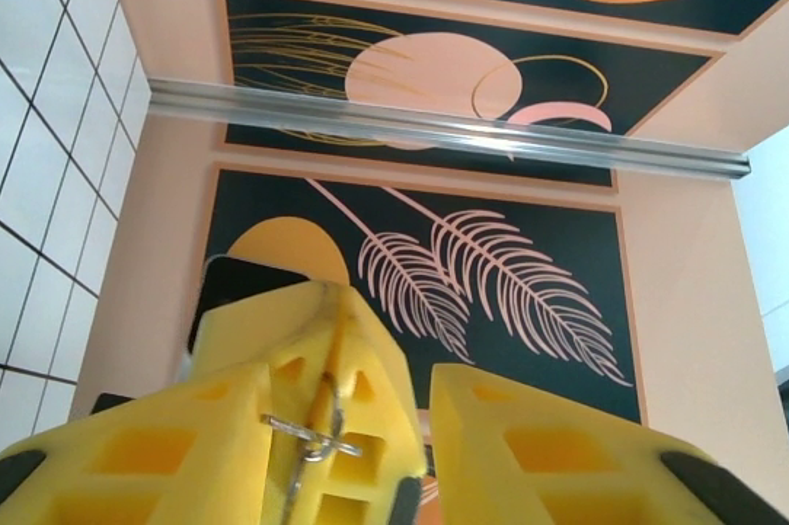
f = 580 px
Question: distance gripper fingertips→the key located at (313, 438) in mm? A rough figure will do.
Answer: 19

